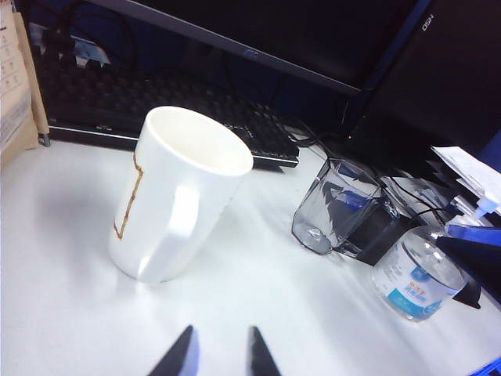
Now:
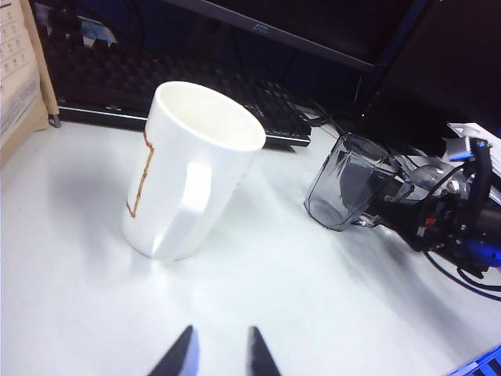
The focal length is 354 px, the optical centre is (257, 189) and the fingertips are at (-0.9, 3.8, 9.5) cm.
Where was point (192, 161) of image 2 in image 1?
[180, 185]
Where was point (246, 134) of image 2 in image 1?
[233, 159]
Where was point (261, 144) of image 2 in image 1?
[249, 168]
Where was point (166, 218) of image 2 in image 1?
[153, 241]
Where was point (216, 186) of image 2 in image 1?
[203, 210]
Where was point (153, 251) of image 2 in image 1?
[139, 273]
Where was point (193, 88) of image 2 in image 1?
[183, 113]
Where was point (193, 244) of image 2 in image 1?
[180, 265]
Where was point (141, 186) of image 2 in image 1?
[129, 208]
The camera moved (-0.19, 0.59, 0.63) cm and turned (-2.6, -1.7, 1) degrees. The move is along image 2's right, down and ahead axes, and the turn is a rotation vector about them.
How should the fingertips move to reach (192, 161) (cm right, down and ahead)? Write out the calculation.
Match in image 1: (180, 185)
Lens distortion: small
Without the rotation = (180, 185) rotated by (2.6, 1.7, -1) degrees = (191, 170)
Disparity in y = 170 - 161 = 9 px, too small to triangulate
Estimated depth ≈ 22.7 cm
Right of the camera = (x - centre x) * depth / focal length = (192 - 257) * 22.7 / 354 = -4.2 cm
Down from the camera = (y - centre y) * depth / focal length = (161 - 189) * 22.7 / 354 = -1.8 cm
Offset = (right, down, depth) - fingertips = (-4.2, -1.8, 22.7) - (-0.9, 3.8, 9.5) = (-3.3, -5.6, 13.2) cm
If I closed now, would that point be between the fingertips? no
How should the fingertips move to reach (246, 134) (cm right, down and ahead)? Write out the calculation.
Match in image 1: (233, 159)
Lens distortion: small
Without the rotation = (233, 159) rotated by (2.6, 1.7, -1) degrees = (243, 143)
Disparity in y = 143 - 134 = 9 px, too small to triangulate
Estimated depth ≈ 27.5 cm
Right of the camera = (x - centre x) * depth / focal length = (246 - 257) * 27.5 / 354 = -0.9 cm
Down from the camera = (y - centre y) * depth / focal length = (134 - 189) * 27.5 / 354 = -4.3 cm
Offset = (right, down, depth) - fingertips = (-0.9, -4.3, 27.5) - (-0.9, 3.8, 9.5) = (0.0, -8.1, 18.0) cm
If I closed now, would that point be between the fingertips? no
